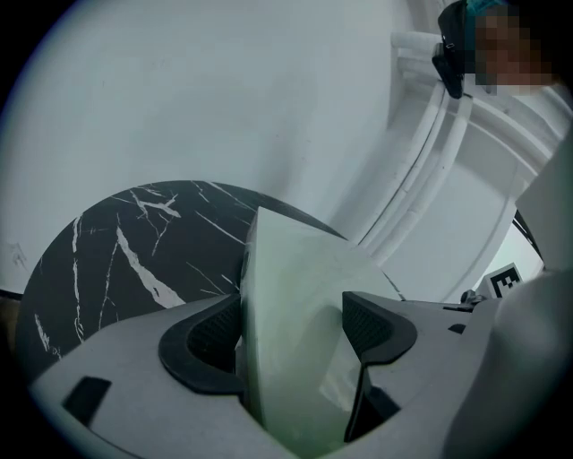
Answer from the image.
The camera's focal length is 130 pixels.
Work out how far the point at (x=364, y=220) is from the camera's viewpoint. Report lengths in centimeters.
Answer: 71.9 cm
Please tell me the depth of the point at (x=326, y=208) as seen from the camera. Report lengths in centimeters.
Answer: 91.7 cm
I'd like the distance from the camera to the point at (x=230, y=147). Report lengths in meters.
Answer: 0.362 m
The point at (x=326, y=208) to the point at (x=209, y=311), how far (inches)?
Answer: 36.6 in
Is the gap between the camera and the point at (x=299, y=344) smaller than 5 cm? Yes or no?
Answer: no
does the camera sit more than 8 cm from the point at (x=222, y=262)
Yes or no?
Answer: yes
